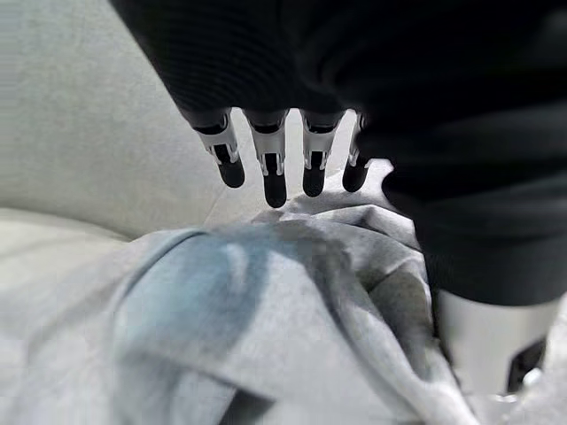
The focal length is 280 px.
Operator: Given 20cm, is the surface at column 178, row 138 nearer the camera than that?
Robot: no
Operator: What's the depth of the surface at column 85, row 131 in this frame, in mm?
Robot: around 248mm
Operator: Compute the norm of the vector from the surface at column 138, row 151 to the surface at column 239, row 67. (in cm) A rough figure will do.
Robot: around 24cm
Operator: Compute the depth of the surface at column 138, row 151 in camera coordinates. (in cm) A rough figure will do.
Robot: around 27cm
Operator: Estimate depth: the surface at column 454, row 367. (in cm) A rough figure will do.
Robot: around 9cm
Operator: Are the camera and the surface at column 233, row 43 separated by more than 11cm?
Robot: no
